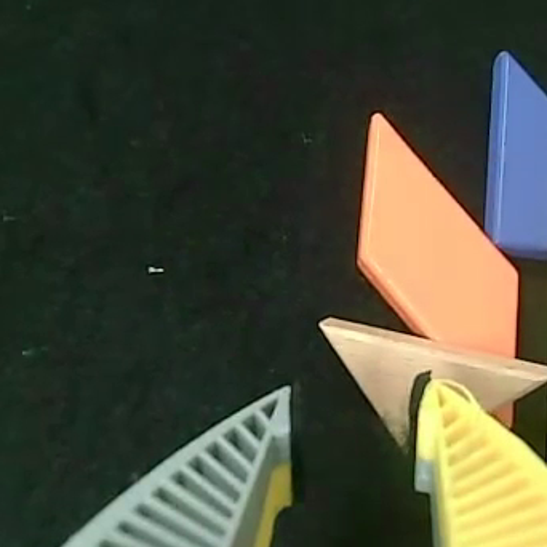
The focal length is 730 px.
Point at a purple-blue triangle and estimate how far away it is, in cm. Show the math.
Location: (527, 117)
Endpoints: (520, 256), (529, 74)
Span in the image = √((529 − 520)² + (256 − 74)²) = 182 px
Real span ≈ 4.4 cm
Distance = focal length × real span ÷ span in the image = 730 × 4.4 ÷ 182 = 17.6 cm
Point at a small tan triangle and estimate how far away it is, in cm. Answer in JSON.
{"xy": [384, 360], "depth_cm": 14.9}
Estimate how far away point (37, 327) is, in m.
0.155
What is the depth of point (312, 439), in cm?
15.3
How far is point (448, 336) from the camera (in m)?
0.154
